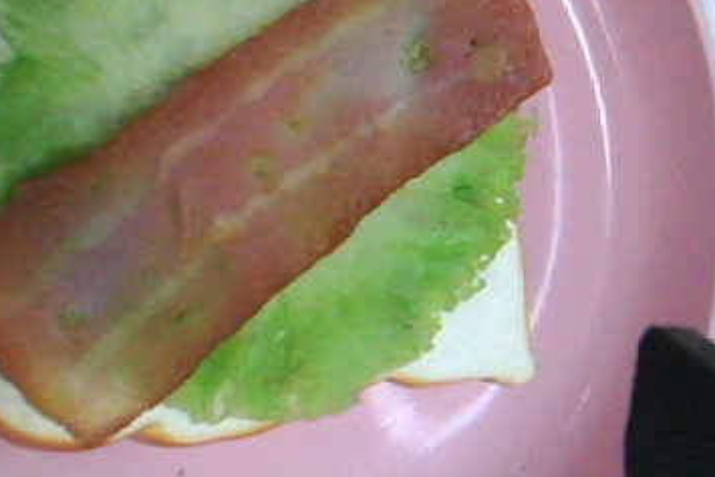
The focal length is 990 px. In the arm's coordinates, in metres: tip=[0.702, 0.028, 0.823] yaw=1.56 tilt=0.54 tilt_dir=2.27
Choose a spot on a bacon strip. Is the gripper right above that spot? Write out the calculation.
Bacon strip: at (131, 258)
Going straight down, the gripper lands at: (114, 313)
Error right in the image ≈ 0.003 m
Error up in the image ≈ 0.010 m
Image right, in the arm's axes = (cos(yaw), sin(yaw)) = (cos(1.56), sin(1.56)) = (0.011, 1.000)
Image up, in the arm's axes = (-sin(yaw), cos(yaw)) = (-1.000, 0.011)
Move = error right × image right + error up × image up = 0.003 × (0.011, 1.000) + 0.010 × (-1.000, 0.011) = (-0.010, 0.003) m
New position = tip + move = (0.702, 0.028) + (-0.010, 0.003) = (0.692, 0.031) m
Length of the move = √((-0.010)² + 0.003²) = 0.010 m
Lined up (within 0.02 m)? 0.010 < 0.02, so yes
